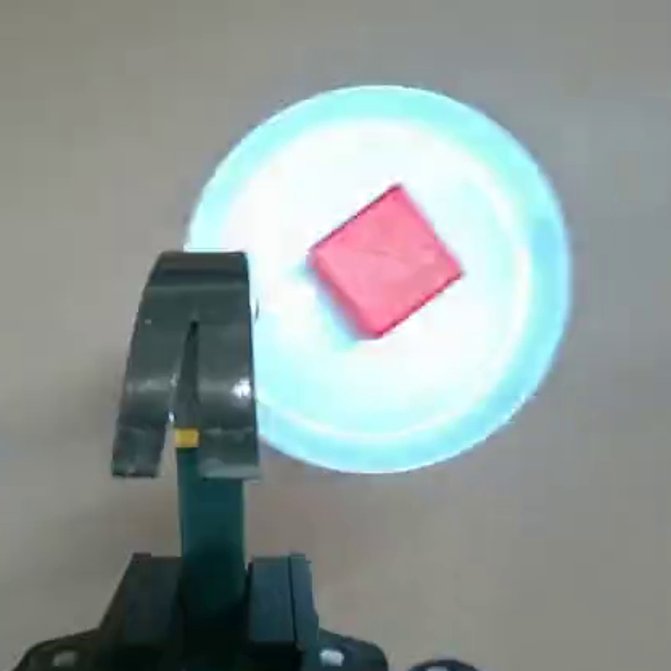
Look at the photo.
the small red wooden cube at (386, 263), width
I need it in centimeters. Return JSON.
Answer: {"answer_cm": 5}
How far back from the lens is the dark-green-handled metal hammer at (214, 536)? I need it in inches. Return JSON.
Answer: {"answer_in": 5}
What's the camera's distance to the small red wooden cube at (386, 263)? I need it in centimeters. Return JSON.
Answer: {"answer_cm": 27}
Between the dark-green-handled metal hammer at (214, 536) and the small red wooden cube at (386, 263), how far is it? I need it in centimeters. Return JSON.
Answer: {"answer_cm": 18}
